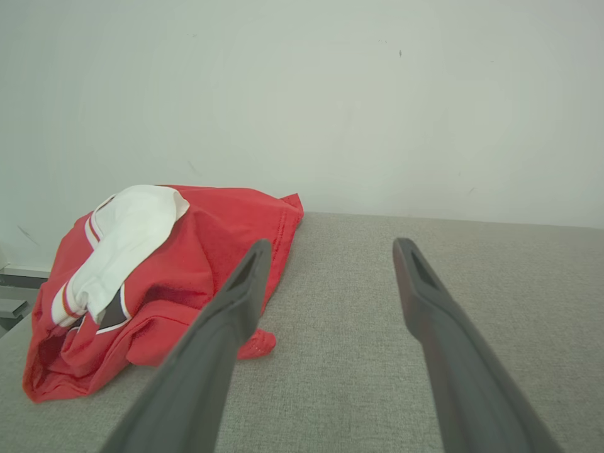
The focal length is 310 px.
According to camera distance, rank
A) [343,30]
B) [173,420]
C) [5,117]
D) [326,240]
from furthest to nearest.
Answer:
[5,117], [343,30], [326,240], [173,420]

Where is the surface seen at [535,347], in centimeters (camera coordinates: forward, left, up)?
(23.6, -20.0, -10.4)

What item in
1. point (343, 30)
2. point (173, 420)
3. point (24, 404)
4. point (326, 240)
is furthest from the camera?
point (343, 30)

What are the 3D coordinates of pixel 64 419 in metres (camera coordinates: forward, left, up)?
(0.216, 0.170, -0.138)

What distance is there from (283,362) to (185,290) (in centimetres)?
9.6

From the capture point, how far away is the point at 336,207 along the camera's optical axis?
0.655 m

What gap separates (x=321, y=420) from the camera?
202mm

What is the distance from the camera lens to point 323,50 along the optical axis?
0.540 m

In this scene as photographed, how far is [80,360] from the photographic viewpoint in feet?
0.729

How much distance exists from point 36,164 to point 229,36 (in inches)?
20.58

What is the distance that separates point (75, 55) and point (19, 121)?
0.679 feet

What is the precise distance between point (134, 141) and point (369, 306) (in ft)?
1.974

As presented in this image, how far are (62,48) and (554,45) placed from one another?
88.8 cm

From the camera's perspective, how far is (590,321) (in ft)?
0.845

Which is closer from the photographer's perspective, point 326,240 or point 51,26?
point 326,240

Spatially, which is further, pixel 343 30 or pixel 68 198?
pixel 68 198

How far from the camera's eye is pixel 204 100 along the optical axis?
602mm

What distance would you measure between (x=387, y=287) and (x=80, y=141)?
0.702m

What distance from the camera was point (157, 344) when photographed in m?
0.212

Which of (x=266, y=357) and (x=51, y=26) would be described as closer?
(x=266, y=357)

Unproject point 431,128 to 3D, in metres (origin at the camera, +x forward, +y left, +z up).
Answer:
(0.566, -0.247, 0.188)

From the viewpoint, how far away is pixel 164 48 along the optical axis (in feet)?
1.880

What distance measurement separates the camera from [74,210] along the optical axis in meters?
0.741
